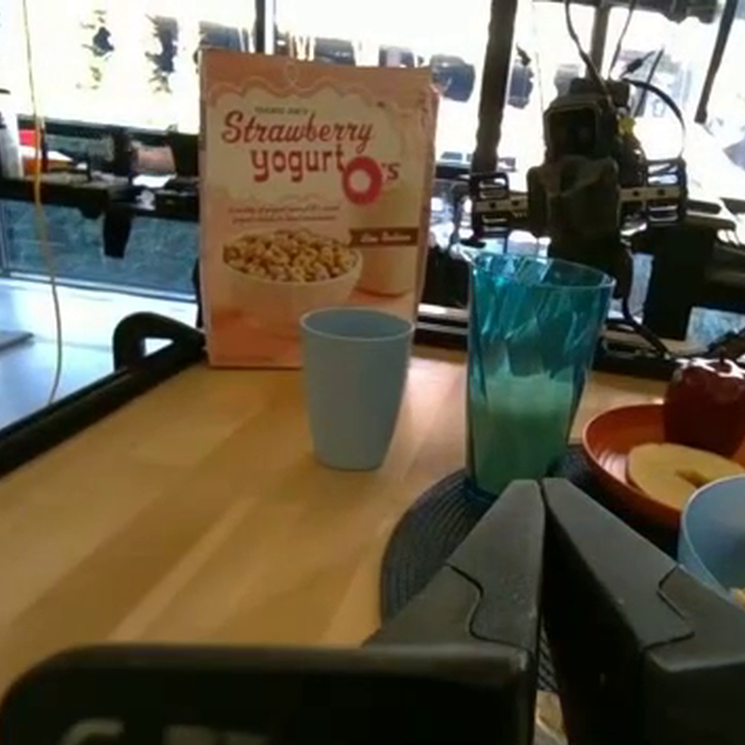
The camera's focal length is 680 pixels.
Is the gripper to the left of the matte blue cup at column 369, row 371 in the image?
no
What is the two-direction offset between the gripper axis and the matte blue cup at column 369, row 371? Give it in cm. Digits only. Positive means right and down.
(-8.1, 9.4)
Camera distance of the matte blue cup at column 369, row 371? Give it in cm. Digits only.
46.3
